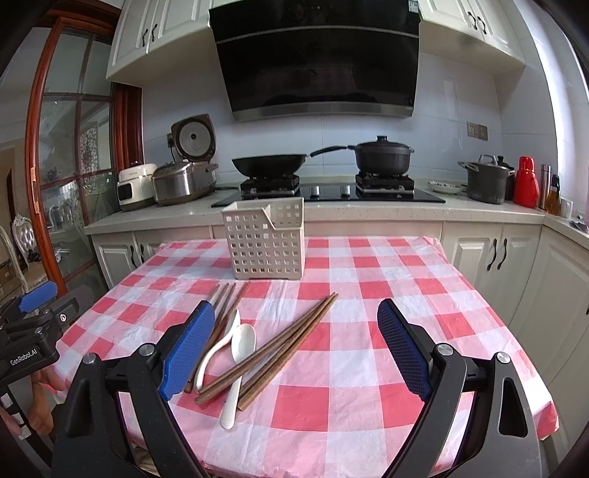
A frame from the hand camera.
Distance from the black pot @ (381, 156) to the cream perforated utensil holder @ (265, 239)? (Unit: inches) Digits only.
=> 22.8
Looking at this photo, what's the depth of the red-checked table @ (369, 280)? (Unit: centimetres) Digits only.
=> 42.5
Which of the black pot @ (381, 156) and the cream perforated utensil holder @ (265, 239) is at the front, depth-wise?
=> cream perforated utensil holder
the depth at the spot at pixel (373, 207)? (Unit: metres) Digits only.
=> 0.604
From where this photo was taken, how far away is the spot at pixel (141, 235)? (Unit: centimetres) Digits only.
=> 75.7
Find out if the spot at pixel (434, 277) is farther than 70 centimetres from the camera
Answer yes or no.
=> no
